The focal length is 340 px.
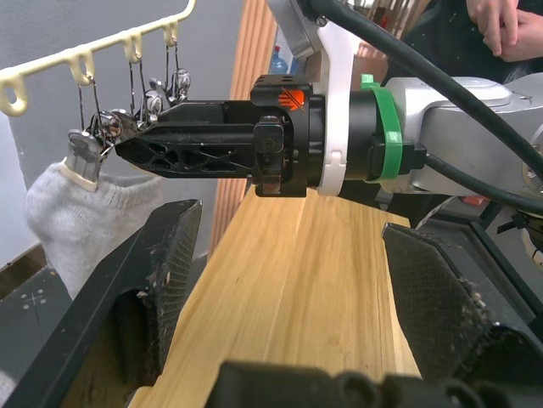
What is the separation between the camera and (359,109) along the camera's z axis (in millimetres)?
142

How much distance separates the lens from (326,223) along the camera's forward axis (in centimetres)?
44.3

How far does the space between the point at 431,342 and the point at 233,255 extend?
303 mm

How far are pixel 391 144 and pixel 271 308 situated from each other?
0.726 ft

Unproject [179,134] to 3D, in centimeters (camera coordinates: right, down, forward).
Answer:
(-4.0, -2.9, 14.4)

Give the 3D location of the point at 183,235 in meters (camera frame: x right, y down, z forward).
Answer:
(-0.022, 0.008, 0.081)

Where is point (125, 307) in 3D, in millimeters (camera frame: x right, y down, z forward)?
(-27, 19, 60)

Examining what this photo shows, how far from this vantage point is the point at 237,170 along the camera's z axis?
0.147 meters

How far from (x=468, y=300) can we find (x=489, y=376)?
0.014 m

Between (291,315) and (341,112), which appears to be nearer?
(341,112)

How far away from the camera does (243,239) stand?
0.393m

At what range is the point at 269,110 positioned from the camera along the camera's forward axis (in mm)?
139

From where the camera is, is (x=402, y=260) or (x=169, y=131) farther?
(x=169, y=131)

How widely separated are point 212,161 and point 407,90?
0.092m

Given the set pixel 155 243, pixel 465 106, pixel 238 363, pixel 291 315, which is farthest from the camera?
pixel 291 315

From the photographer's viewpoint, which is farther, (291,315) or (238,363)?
(291,315)

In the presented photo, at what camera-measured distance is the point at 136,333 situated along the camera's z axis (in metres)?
0.063

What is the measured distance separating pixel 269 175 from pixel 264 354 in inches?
7.46

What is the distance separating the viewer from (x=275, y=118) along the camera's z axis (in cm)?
13.6

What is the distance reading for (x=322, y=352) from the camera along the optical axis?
0.936 feet

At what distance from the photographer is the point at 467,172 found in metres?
0.154

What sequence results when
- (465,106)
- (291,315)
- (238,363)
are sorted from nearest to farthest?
(238,363) < (465,106) < (291,315)

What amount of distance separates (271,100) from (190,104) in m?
0.042
